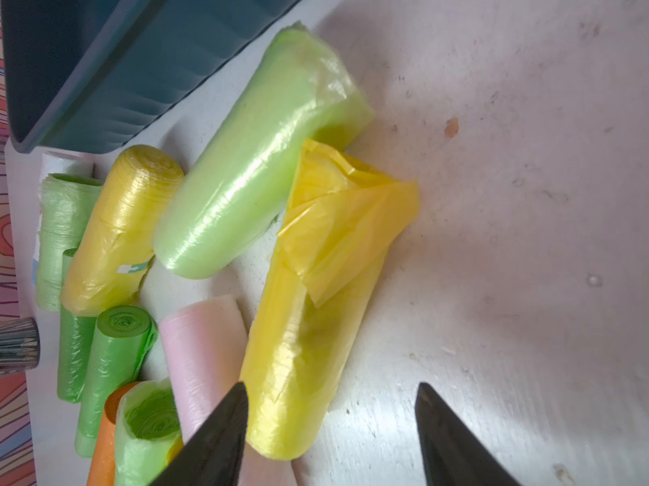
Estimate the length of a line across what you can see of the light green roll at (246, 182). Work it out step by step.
Physical span ≈ 14.9 cm
Edges: (178, 274), (339, 57)
Span in pixels = √((339 - 178)² + (274 - 57)²) = 270 px
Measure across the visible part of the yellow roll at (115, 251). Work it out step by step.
Physical span ≈ 15.8 cm
Edges: (89, 316), (157, 149)
Span in pixels = √((157 - 89)² + (316 - 149)²) = 180 px
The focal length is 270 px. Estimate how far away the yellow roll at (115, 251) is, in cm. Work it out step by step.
Distance from the camera = focal length · physical span / span in pixels = 270 · 15.8 / 180 = 23.7 cm
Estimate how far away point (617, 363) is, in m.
0.097
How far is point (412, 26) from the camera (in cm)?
13.1
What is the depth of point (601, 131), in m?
0.097
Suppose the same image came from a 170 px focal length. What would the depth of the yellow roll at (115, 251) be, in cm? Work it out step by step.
Distance from the camera = focal length · physical span / span in pixels = 170 · 15.8 / 180 = 14.9 cm
